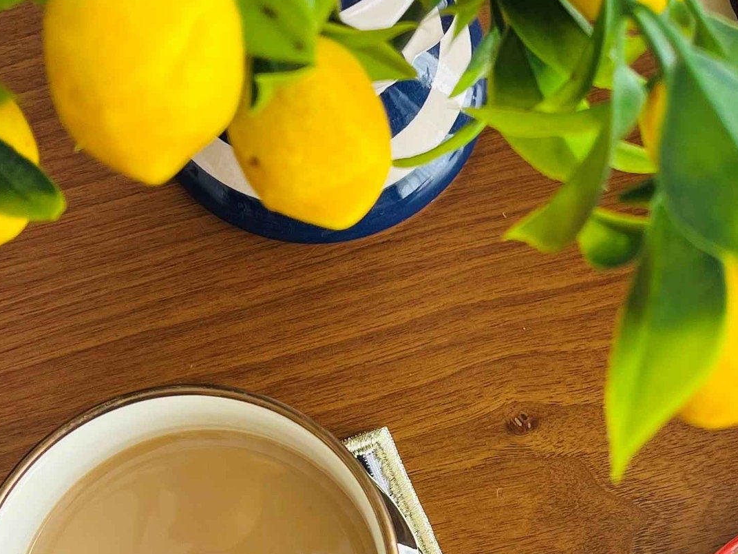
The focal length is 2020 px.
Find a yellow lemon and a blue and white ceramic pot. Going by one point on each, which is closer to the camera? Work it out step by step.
Yellow lemon: pixel (143, 52), depth ≈ 31.0 cm
Blue and white ceramic pot: pixel (403, 107), depth ≈ 53.4 cm
Comparison: 31.0 < 53.4
Closer to the camera: yellow lemon
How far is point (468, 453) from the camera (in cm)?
58.2
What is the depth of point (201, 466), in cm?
52.4
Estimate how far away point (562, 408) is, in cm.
58.6
